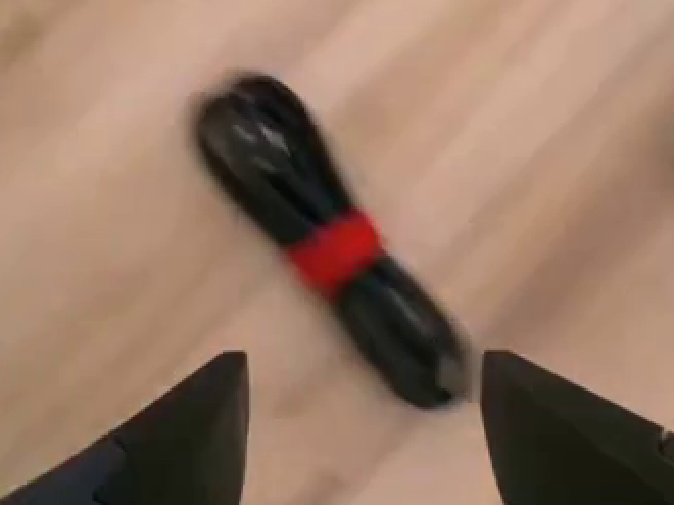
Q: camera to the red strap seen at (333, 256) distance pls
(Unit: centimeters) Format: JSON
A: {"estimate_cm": 21.0}
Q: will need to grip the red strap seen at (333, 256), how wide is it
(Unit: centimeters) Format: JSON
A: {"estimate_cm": 1.8}
